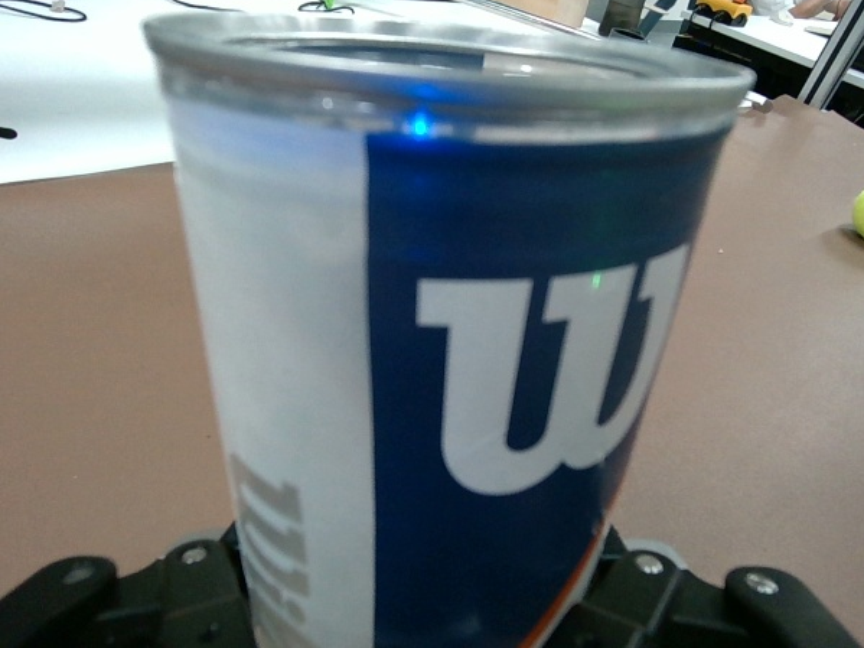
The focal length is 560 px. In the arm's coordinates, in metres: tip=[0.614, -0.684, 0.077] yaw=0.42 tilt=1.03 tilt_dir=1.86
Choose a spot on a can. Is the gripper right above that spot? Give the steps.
Can: pixel (433, 344)
Spot straight below the gripper: (399, 630)
Error right in the picture ≈ -0.015 m (measured parallel to the ground, though from here the point appears right of the landing spot)
Error up in the picture ≈ -0.047 m (measured parallel to the ground, though from here the point appears above the landing spot)
Picture right, in the arm's axes = (cos(yaw), sin(yaw)) = (cos(0.42), sin(0.42)) = (0.913, 0.408)
Picture up, in the arm's axes = (-sin(yaw), cos(yaw)) = (-0.408, 0.913)
Move = error right · picture right + error up · picture up = -0.015 · (0.913, 0.408) + (-0.047) · (-0.408, 0.913) = (0.005, -0.049) m
New position = tip + move = (0.614, -0.684) + (0.005, -0.049) = (0.619, -0.733) m
Distance to move = √(0.005² + (-0.049)²) = 0.049 m
Lined up (within 0.02 m)? 0.049 ≥ 0.02, so no
